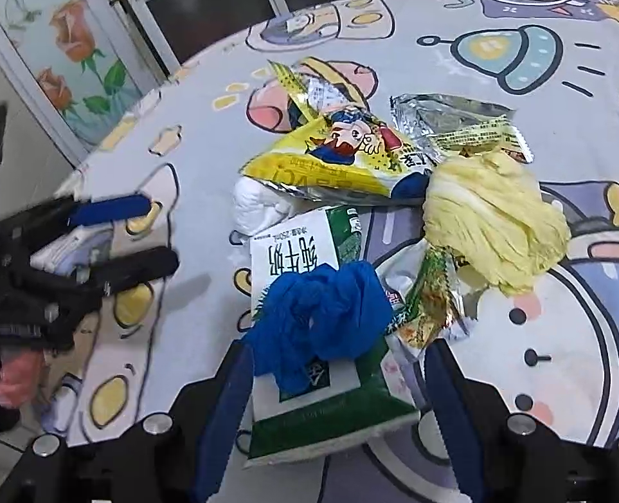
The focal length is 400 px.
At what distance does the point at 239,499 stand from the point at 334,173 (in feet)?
0.634

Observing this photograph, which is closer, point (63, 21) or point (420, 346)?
point (420, 346)

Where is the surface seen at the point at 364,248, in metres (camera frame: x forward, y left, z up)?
(0.259, -0.036, 0.002)

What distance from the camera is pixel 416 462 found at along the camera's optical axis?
16.8 centimetres

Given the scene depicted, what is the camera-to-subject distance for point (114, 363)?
0.277 metres

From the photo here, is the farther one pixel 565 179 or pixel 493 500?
pixel 565 179

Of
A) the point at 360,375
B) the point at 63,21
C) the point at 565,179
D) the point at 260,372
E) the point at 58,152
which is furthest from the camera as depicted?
the point at 58,152

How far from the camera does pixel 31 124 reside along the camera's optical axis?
170.6 cm

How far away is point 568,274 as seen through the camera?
0.195 metres

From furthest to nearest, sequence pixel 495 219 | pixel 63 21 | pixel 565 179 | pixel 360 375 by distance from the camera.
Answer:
1. pixel 63 21
2. pixel 565 179
3. pixel 495 219
4. pixel 360 375

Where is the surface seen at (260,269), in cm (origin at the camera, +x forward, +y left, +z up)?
(23.7, 3.0, -1.1)

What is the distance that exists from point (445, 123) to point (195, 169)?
0.844 ft

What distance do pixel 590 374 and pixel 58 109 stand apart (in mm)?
2420

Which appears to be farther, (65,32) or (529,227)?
(65,32)

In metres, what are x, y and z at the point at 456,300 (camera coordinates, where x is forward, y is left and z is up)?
(0.169, -0.066, -0.022)

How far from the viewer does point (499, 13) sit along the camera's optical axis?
0.413 meters

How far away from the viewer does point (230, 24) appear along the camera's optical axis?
135.2 centimetres

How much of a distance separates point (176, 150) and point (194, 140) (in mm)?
25

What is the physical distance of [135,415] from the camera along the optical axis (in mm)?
233

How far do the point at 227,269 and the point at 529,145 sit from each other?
0.250 metres

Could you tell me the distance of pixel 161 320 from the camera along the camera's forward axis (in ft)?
0.932

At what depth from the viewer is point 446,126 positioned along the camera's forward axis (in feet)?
0.834

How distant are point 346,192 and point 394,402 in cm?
13.3
